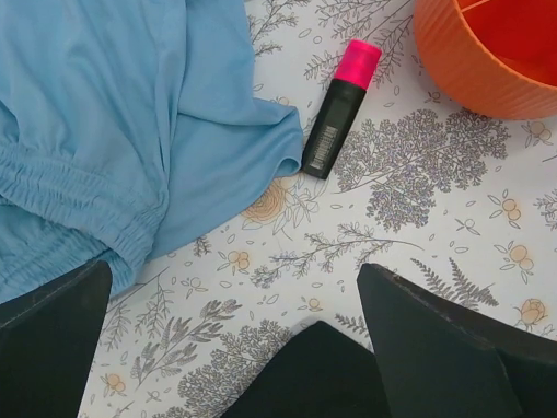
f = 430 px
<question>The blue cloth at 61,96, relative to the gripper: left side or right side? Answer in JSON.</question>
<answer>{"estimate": "left"}</answer>
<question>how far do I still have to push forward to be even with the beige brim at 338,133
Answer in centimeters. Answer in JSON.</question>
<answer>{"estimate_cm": null}</answer>
